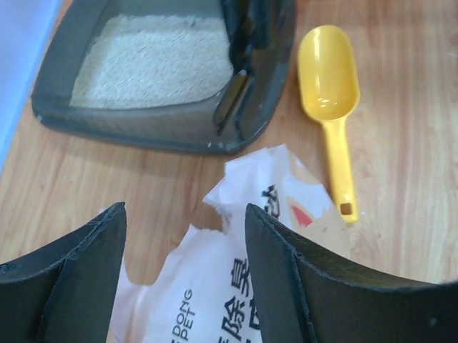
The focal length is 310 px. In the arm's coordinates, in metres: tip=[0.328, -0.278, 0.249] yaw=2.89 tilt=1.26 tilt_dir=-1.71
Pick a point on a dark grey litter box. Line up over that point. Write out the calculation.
Dark grey litter box: pixel (259, 55)
Going straight down, the gripper lands at: (224, 235)
Gap right in the image: about 0.040 m
Gap up in the image: about 0.097 m
Image right, in the arm's axes = (cos(yaw), sin(yaw)) = (cos(2.89), sin(2.89)) = (-0.969, 0.249)
Image up, in the arm's axes = (-sin(yaw), cos(yaw)) = (-0.249, -0.969)
Move = gap right * image right + gap up * image up = 0.040 * (-0.969, 0.249) + 0.097 * (-0.249, -0.969) = (-0.063, -0.084) m
Goal = tip + move = (0.328, -0.278) + (-0.063, -0.084) = (0.265, -0.362) m
Length of the move = sqrt((-0.063)^2 + (-0.084)^2) = 0.105 m
Lined up already (within 0.02 m)? 0.105 >= 0.02, so no
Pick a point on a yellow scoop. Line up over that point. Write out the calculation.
Yellow scoop: pixel (328, 82)
Going straight down, the gripper lands at: (224, 235)
Gap right in the image: about 0.104 m
Gap up in the image: about 0.191 m
Image right, in the arm's axes = (cos(yaw), sin(yaw)) = (cos(2.89), sin(2.89)) = (-0.969, 0.249)
Image up, in the arm's axes = (-sin(yaw), cos(yaw)) = (-0.249, -0.969)
Move = gap right * image right + gap up * image up = 0.104 * (-0.969, 0.249) + 0.191 * (-0.249, -0.969) = (-0.148, -0.159) m
Goal = tip + move = (0.328, -0.278) + (-0.148, -0.159) = (0.180, -0.437) m
Length of the move = sqrt((-0.148)^2 + (-0.159)^2) = 0.217 m
Lined up already (within 0.02 m)? 0.217 >= 0.02, so no
